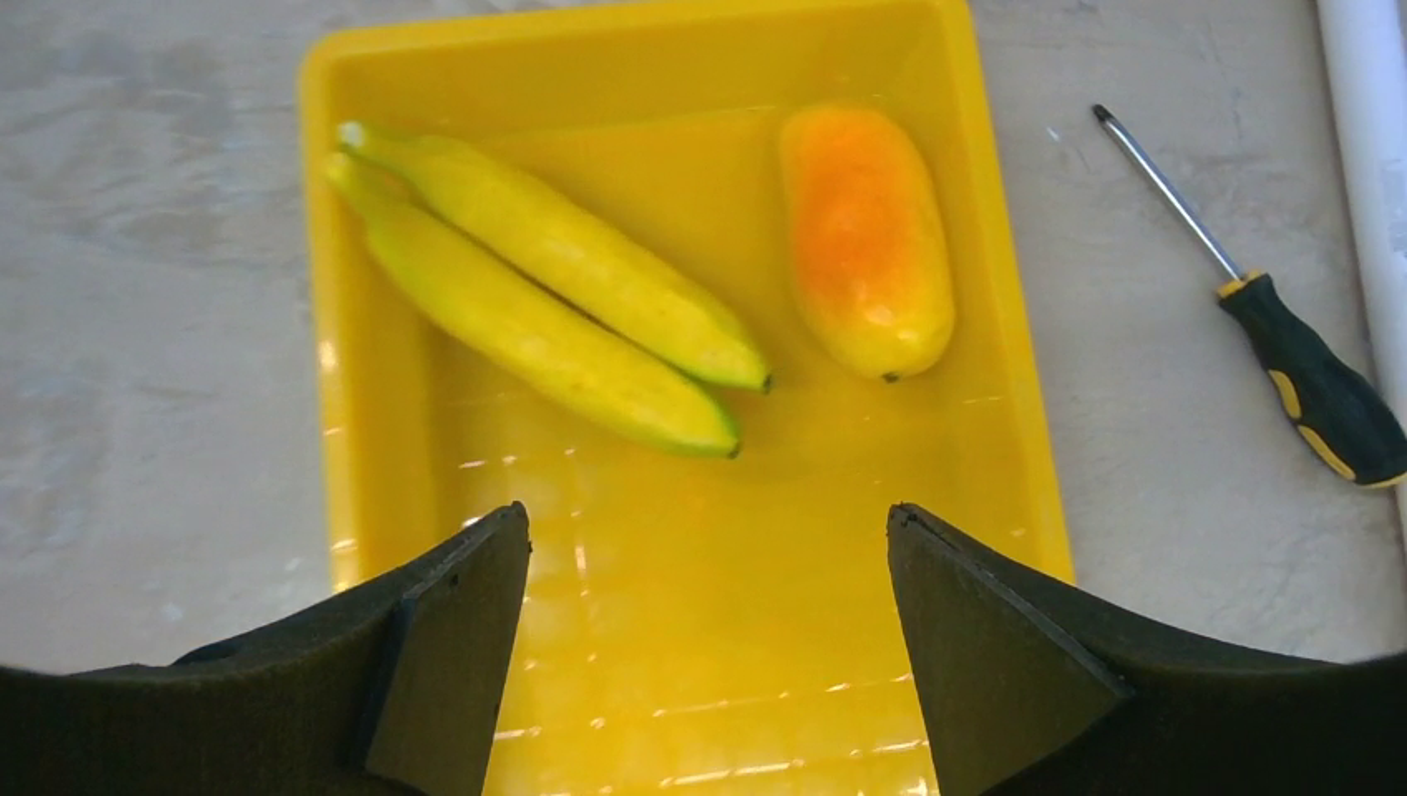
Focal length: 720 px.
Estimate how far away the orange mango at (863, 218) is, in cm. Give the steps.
True size ≈ 10.4 cm
Edge pixels: (849, 104), (883, 376)
Apparent size = √((883 − 849)² + (376 − 104)²) = 274 px
Distance = focal length × true size ÷ apparent size = 720 × 10.4 ÷ 274 = 27.3 cm
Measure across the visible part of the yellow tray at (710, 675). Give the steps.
True size ≈ 24.3 cm
Edge pixels: (323, 427), (1035, 381)
Apparent size = √((1035 − 323)² + (427 − 381)²) = 713 px
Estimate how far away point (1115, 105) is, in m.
0.331
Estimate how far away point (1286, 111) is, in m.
0.333
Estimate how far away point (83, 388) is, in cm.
29.9
